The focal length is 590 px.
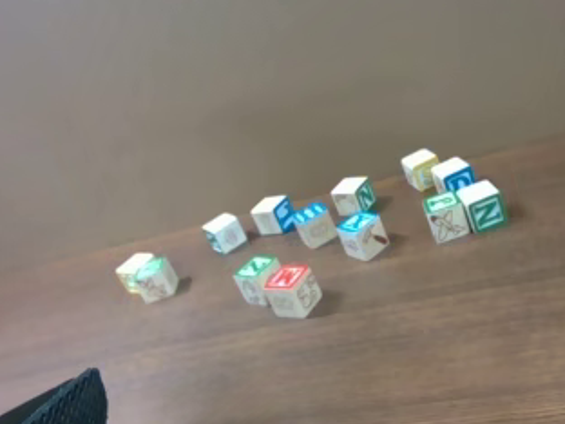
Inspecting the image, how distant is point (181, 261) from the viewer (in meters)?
0.666

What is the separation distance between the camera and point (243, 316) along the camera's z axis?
0.511 meters

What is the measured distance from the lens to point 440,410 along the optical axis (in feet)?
1.070

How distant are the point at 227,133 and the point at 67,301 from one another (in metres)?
0.255

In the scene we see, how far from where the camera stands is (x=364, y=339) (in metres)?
0.412

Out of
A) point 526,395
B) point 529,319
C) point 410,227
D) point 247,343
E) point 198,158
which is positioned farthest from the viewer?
point 198,158

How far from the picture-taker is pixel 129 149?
723 mm

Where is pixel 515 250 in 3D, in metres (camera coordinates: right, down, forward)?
(0.176, 0.030, 0.423)

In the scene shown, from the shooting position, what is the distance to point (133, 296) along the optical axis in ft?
2.110

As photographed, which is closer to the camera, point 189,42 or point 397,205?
point 397,205

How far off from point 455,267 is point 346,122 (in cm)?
24.2

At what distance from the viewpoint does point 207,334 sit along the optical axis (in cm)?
51.2

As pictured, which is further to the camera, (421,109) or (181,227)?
(181,227)

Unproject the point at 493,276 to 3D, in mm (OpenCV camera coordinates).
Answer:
(153, 47, 408)

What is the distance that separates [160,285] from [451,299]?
0.303m

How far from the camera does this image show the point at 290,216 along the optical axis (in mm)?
620

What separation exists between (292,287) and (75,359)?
0.232m
